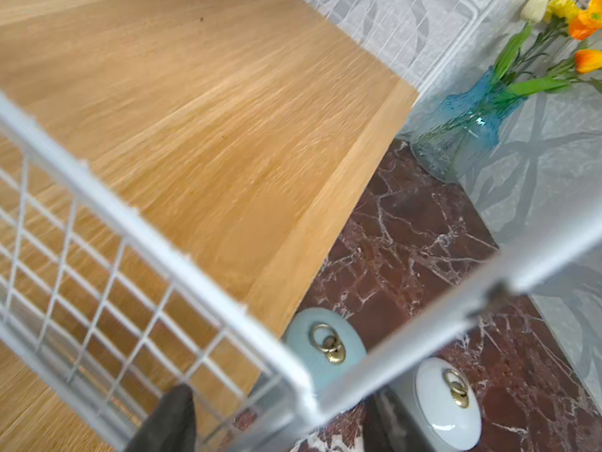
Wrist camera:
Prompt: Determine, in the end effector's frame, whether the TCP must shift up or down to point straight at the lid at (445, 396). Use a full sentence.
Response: To aim directly at the lid at (445, 396), the end effector must shift, in its own frame, down.

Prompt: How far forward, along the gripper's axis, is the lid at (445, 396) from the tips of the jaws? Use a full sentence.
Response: Along where the gripper points, the separation between its tips and the lid at (445, 396) is 7.3 in.

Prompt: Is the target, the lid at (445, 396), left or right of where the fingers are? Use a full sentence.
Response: Measured against the claw, the lid at (445, 396) lies right.

